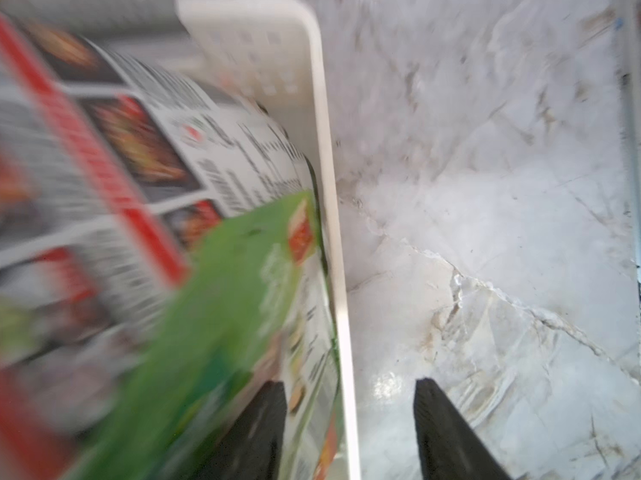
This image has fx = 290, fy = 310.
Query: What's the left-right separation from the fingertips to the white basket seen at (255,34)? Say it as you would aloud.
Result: left forty-nine millimetres
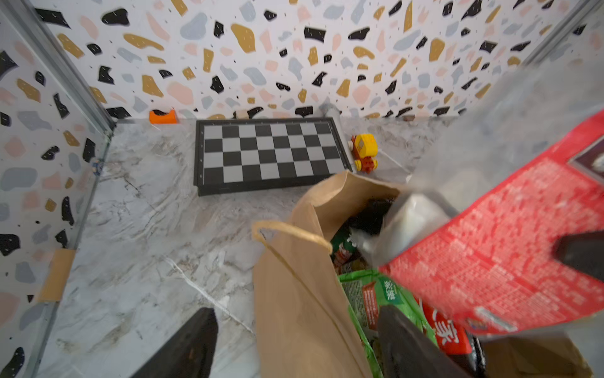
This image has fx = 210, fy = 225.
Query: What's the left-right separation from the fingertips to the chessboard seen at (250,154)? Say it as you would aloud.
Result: left one hundred ten millimetres
